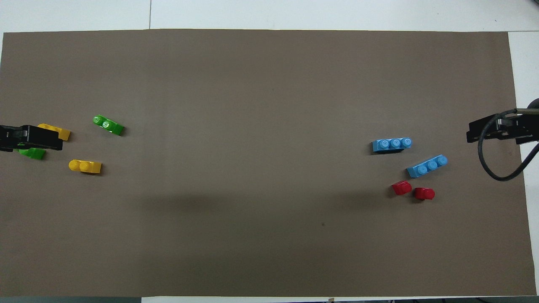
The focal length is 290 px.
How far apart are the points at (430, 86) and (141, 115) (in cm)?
88.5
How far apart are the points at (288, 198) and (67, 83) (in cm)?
75.9
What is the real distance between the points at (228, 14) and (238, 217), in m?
0.635
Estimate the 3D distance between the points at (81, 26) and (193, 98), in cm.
43.4
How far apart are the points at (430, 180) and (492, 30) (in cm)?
52.4
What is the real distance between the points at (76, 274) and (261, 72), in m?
0.790
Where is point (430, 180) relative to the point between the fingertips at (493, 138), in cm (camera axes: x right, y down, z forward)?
5.6, 10.8, 30.8
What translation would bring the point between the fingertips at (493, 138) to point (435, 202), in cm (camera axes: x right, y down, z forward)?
6.7, 17.2, 30.3
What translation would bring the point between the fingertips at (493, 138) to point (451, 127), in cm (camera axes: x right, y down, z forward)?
13.1, -4.8, 33.2
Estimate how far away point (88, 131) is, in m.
0.870
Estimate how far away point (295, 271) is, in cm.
81.8
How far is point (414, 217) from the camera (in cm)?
83.8
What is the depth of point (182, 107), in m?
0.877
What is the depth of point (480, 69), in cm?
88.4
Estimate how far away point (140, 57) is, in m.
0.886
